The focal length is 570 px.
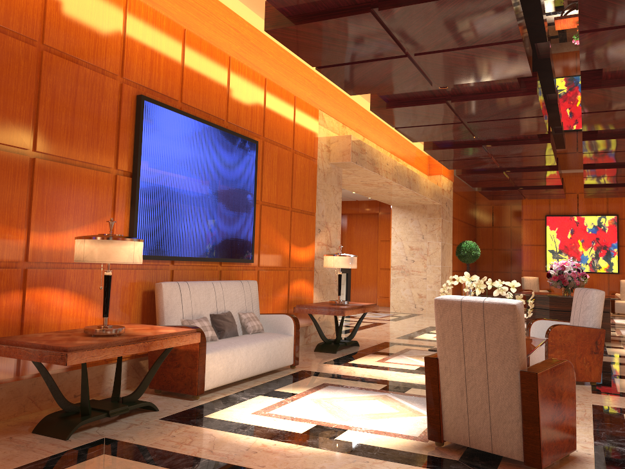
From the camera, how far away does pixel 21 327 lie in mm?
4060

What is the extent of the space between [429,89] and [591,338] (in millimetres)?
3458

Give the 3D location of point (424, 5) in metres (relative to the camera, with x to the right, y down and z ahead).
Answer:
(0.92, -1.88, 4.63)

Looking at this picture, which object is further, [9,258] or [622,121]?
[622,121]

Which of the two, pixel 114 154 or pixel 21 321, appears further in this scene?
pixel 114 154

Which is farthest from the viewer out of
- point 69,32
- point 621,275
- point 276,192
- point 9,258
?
point 621,275

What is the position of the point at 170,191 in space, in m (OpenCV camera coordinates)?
(-1.34, -0.41, 5.38)

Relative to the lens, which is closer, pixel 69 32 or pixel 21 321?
pixel 21 321

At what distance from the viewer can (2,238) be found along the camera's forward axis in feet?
12.8

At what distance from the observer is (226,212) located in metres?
6.22

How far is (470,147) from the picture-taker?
10.1 m

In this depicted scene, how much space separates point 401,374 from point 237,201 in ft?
8.51

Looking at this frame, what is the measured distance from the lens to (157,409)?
14.2 feet

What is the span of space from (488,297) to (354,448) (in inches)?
49.3

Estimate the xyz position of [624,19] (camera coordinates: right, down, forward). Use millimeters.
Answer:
(2642, -1825, 4770)

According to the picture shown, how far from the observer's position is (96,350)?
352cm

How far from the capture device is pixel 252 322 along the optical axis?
592cm

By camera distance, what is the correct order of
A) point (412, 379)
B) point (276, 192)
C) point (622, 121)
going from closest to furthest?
1. point (412, 379)
2. point (276, 192)
3. point (622, 121)

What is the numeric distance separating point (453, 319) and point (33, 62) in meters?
3.42

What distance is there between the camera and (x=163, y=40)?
534cm

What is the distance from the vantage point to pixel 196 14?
5834 millimetres

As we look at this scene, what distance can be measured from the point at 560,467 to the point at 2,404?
363 centimetres

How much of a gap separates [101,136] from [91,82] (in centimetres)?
44
